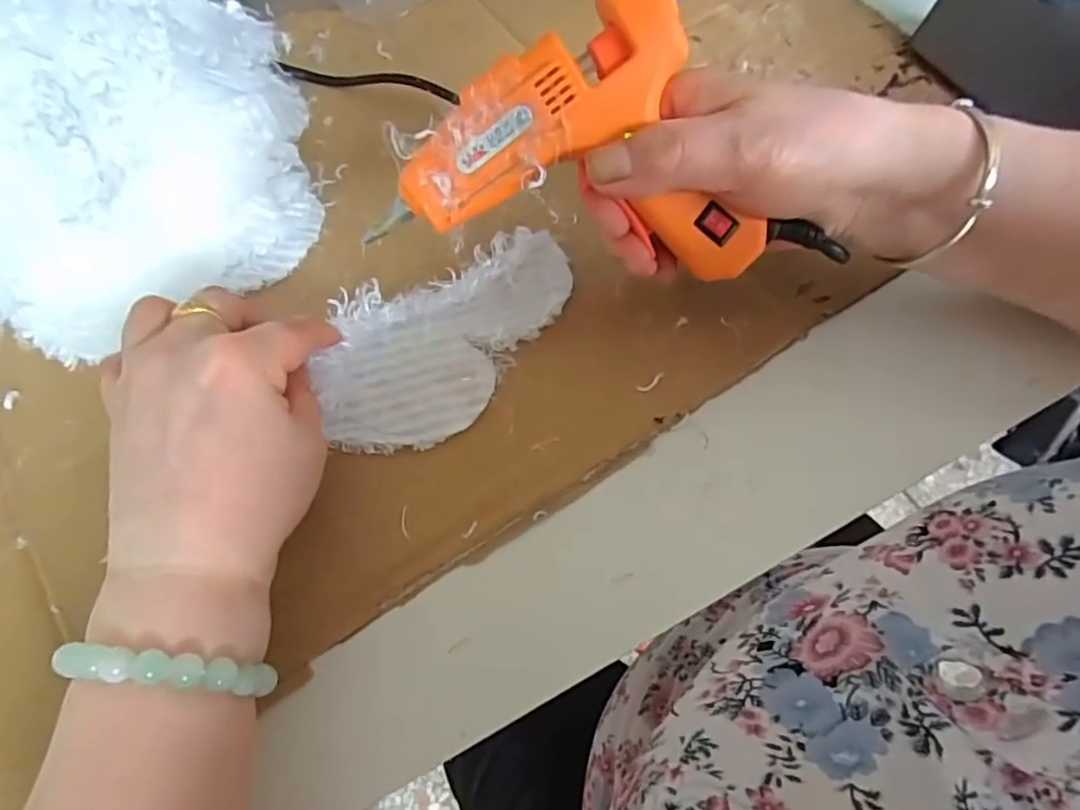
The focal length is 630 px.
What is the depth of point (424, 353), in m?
0.29
